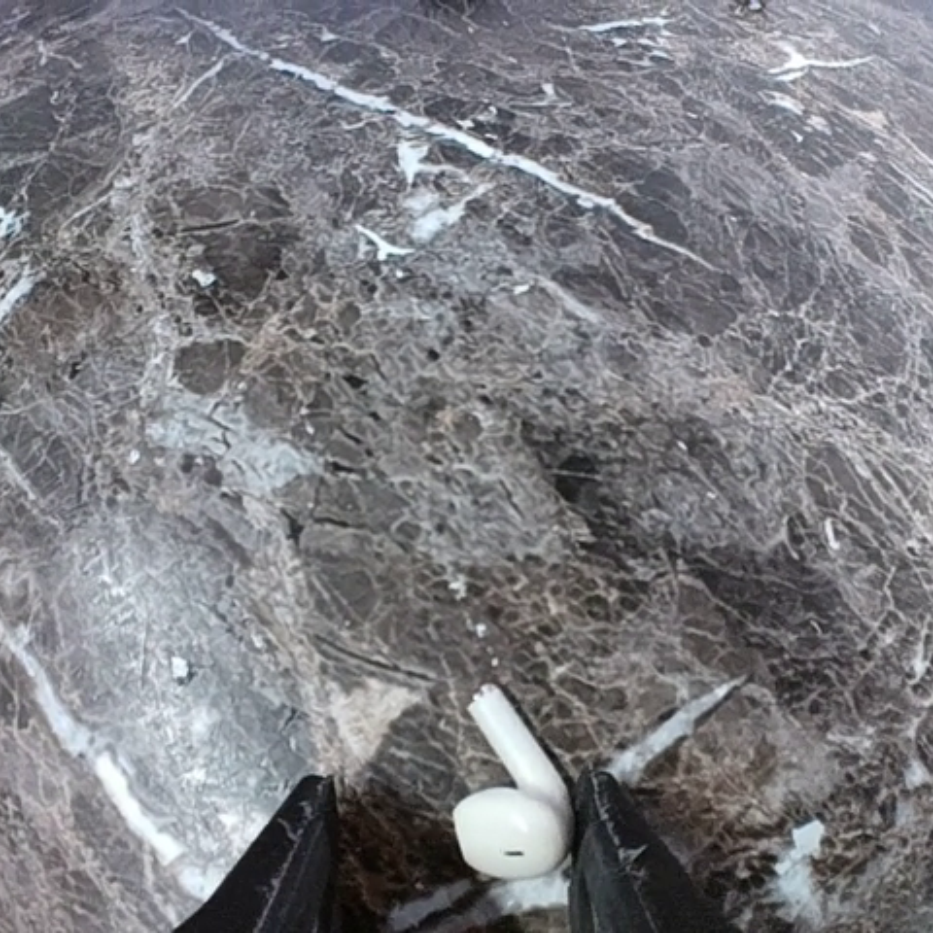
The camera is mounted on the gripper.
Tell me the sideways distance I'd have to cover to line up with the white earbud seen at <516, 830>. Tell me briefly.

Roughly 1 cm to the right for the white earbud seen at <516, 830>.

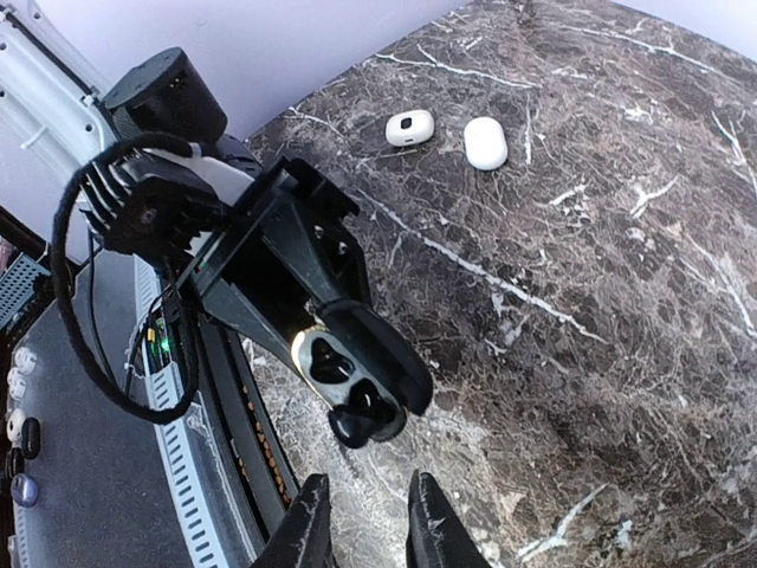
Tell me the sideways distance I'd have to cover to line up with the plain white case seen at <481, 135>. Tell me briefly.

Roughly 11 cm to the right for the plain white case seen at <481, 135>.

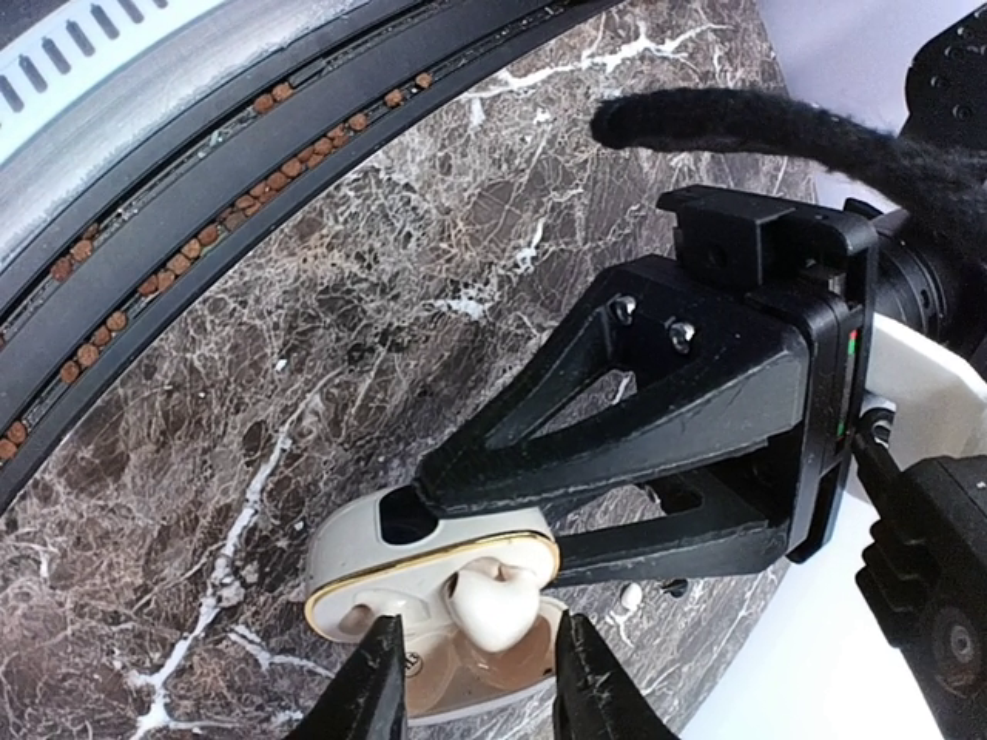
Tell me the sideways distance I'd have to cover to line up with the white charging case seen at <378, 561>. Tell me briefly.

Roughly 2 cm to the left for the white charging case seen at <378, 561>.

